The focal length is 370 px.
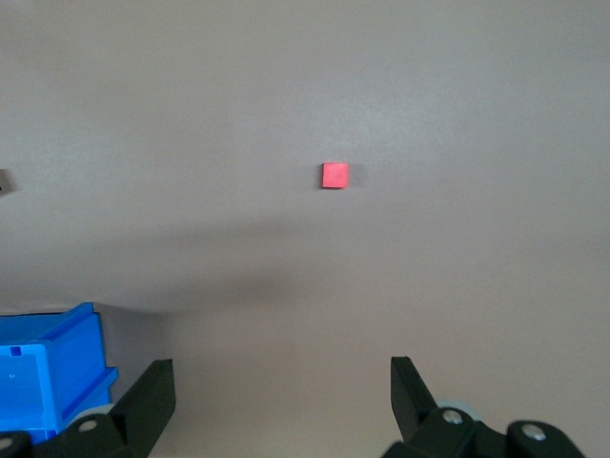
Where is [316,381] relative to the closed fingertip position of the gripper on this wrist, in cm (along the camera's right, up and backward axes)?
(2.7, -19.2, -45.0)

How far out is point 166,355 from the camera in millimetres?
612

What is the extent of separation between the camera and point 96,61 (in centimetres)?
53.8

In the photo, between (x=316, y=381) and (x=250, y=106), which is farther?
(x=316, y=381)

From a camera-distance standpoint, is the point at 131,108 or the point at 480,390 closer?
the point at 131,108

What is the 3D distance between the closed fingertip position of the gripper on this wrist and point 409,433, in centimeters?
6.1

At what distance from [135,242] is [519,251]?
0.60 meters

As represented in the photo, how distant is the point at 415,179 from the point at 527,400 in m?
0.42

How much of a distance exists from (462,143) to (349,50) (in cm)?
21.6

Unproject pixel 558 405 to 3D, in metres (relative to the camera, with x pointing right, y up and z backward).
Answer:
(0.420, -0.294, -0.612)

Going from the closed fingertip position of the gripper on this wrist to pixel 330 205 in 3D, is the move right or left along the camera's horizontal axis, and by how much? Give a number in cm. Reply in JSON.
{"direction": "right", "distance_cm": 4.6}

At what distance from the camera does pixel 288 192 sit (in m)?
0.56

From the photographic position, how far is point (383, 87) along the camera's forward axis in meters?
0.54

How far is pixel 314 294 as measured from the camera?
590 millimetres

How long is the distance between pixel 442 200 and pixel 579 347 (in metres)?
0.34

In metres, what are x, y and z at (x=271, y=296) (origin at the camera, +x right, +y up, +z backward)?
(-0.058, -0.105, -0.592)

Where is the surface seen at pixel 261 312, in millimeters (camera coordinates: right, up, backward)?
(-74, -132, -597)

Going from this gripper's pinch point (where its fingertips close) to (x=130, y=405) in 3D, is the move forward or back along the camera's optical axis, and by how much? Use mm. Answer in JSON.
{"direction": "back", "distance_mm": 50}

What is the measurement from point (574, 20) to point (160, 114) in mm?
609

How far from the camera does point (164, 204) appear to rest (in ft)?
1.88

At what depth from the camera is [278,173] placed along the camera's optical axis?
561 millimetres

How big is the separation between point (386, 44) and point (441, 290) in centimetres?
38.0

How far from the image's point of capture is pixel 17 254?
1.934 ft

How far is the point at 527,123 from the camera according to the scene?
54.0 centimetres

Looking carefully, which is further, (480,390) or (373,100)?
(480,390)
